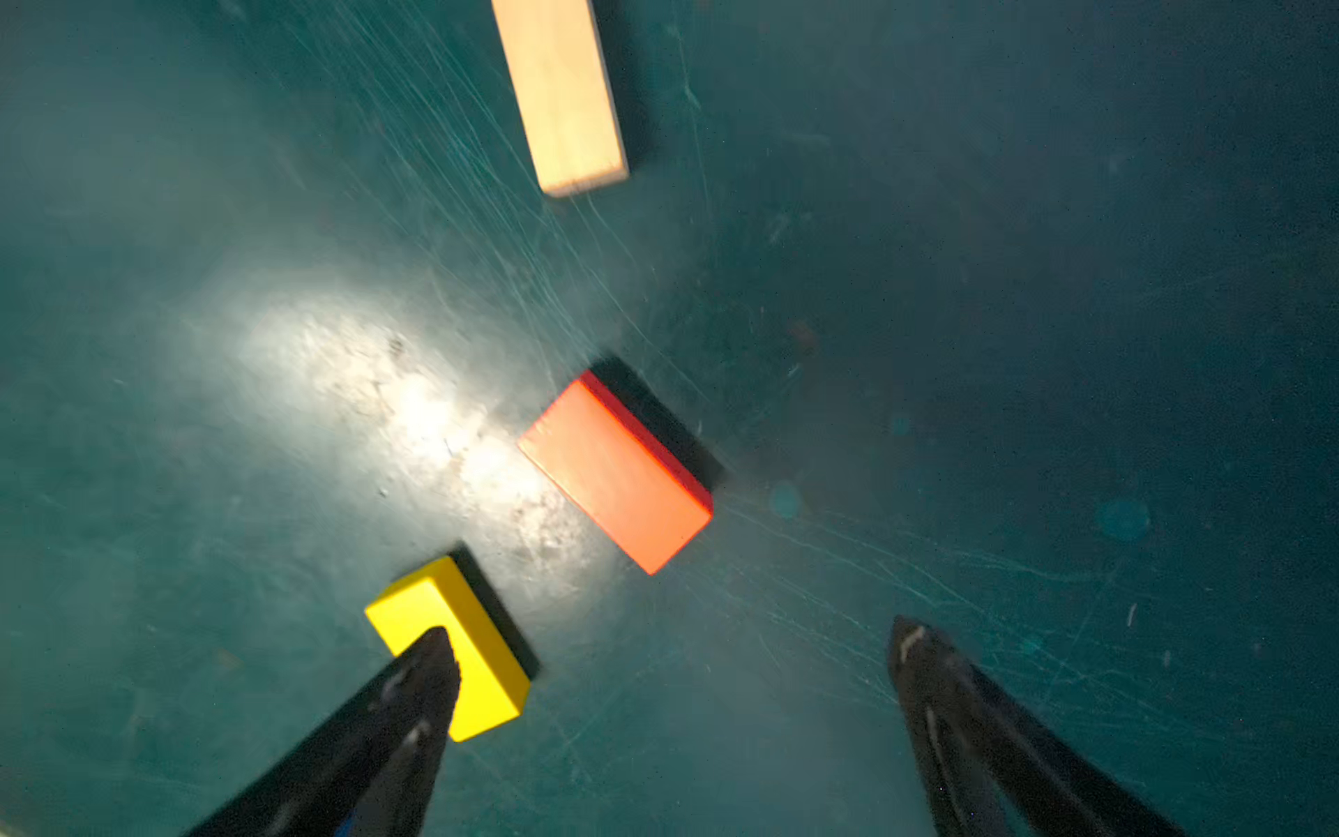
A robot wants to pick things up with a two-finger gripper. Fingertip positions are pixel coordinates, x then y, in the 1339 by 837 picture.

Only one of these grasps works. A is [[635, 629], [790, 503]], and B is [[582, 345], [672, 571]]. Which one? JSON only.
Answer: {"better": "B", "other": "misses"}

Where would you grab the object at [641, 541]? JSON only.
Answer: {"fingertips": [[571, 521], [674, 410]]}

